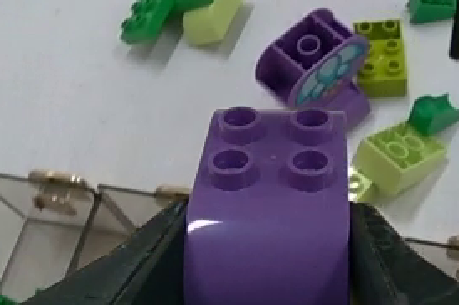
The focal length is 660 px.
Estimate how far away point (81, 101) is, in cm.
45.0
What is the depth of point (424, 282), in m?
0.094
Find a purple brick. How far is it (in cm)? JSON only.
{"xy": [265, 267], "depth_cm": 12.0}
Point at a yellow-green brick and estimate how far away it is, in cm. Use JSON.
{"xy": [206, 25], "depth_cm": 43.8}
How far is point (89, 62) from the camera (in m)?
0.466
